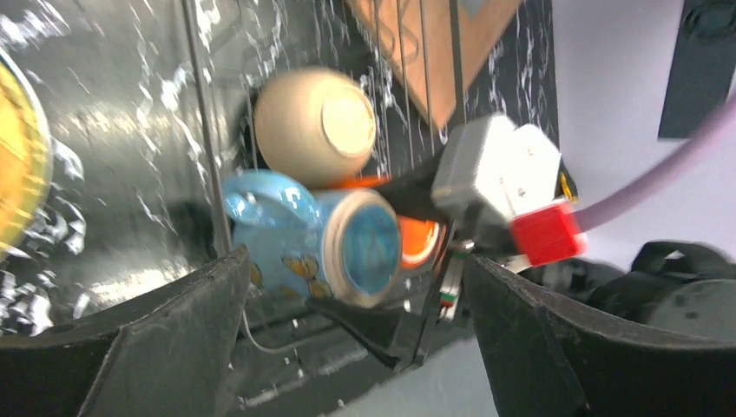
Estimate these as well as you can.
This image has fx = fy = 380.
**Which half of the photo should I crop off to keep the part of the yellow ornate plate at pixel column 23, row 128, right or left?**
Right

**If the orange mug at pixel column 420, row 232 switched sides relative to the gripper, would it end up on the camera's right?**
No

